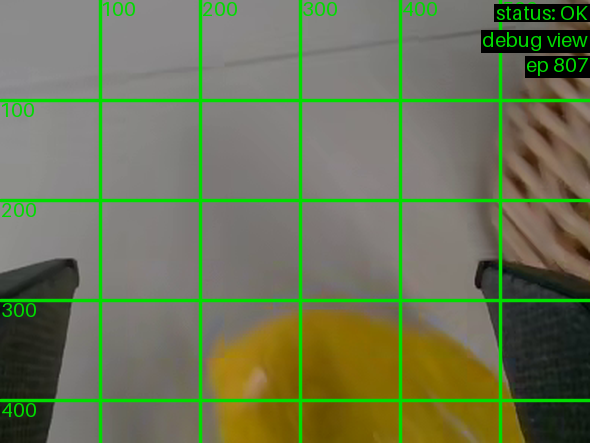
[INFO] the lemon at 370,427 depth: 14.0 centimetres
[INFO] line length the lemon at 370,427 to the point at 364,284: 5.6 centimetres
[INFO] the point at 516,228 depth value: 19.9 centimetres
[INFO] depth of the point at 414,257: 20.3 centimetres
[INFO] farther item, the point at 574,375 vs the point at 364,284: The point at 364,284
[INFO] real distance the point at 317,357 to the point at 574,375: 7.6 centimetres
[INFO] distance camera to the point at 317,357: 14.9 centimetres
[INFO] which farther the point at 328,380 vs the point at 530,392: The point at 328,380
